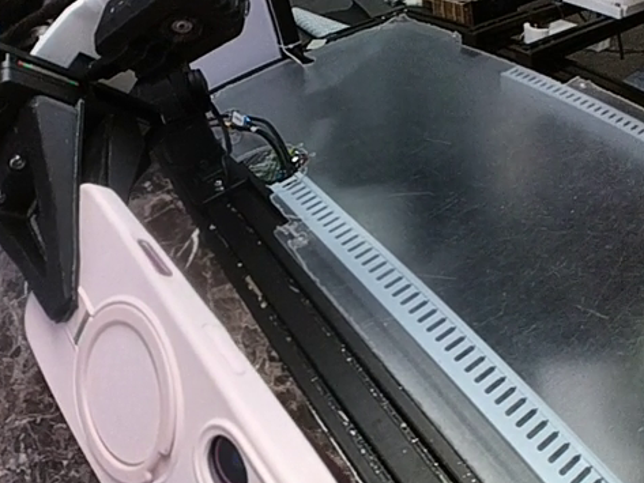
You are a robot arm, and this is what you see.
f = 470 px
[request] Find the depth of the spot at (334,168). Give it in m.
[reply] 0.508 m
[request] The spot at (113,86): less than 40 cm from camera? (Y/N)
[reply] Y
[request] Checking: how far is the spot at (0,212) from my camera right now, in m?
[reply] 0.159 m
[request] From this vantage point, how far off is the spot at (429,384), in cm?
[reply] 30.5 cm
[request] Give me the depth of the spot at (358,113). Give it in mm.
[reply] 586 mm
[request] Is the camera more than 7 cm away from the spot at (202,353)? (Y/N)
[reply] Y
